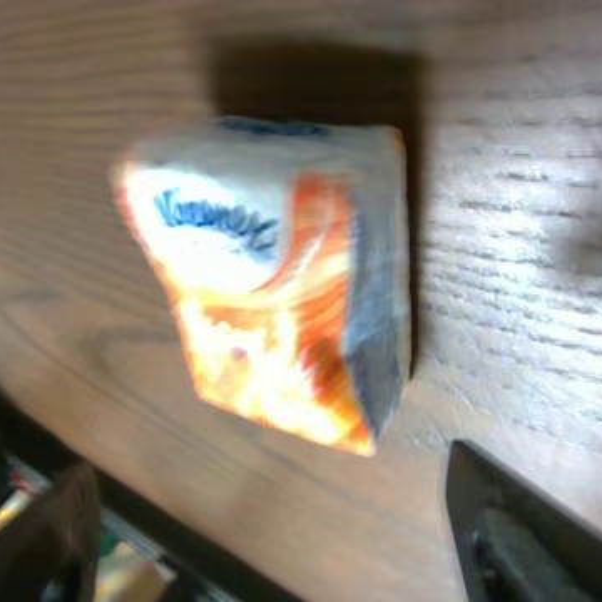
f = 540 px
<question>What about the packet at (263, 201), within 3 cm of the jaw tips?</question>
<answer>no</answer>
